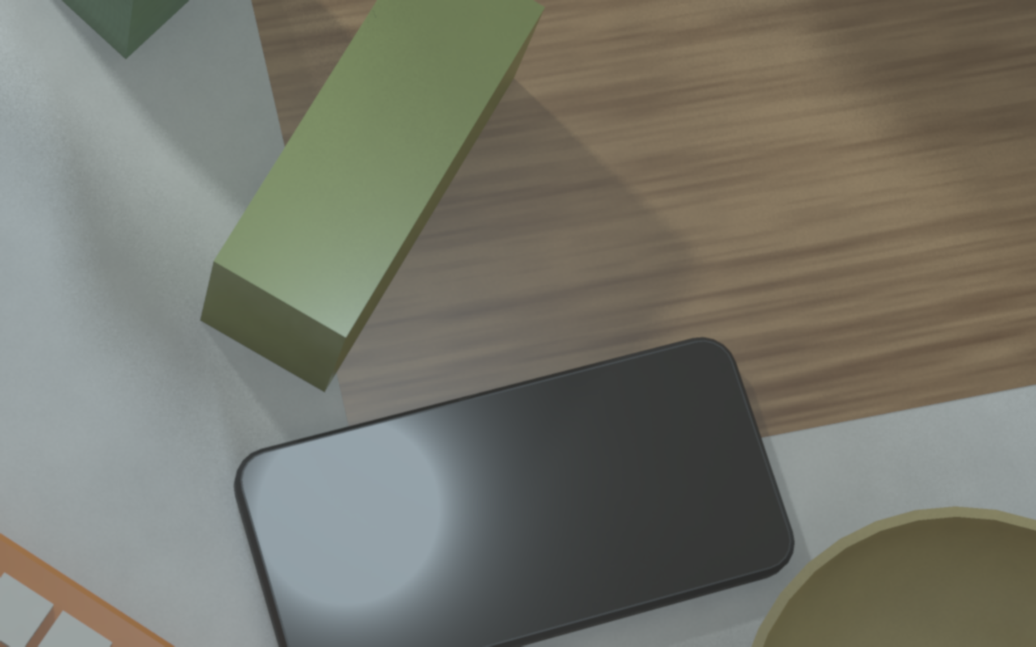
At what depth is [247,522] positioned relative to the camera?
87.7 centimetres

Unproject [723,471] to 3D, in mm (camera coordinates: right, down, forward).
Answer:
(59, 43, 903)

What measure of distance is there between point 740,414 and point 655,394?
0.083 feet

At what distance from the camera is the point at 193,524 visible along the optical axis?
0.881m

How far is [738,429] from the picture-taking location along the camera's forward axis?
35.73 inches

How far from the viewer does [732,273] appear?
0.930 m

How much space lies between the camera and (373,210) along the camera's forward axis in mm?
860

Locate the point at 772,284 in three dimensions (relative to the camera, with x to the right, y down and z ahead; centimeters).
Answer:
(7.6, -1.2, 93.2)

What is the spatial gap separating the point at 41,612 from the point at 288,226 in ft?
0.408

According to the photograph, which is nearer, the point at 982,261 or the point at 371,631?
the point at 371,631

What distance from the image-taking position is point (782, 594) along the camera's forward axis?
861 mm

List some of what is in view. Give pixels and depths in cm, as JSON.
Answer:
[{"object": "block", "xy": [363, 178], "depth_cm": 86.2}]

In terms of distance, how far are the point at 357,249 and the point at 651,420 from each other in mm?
107

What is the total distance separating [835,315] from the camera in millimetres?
932

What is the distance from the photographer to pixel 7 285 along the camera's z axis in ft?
2.930

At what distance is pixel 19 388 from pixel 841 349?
241 millimetres
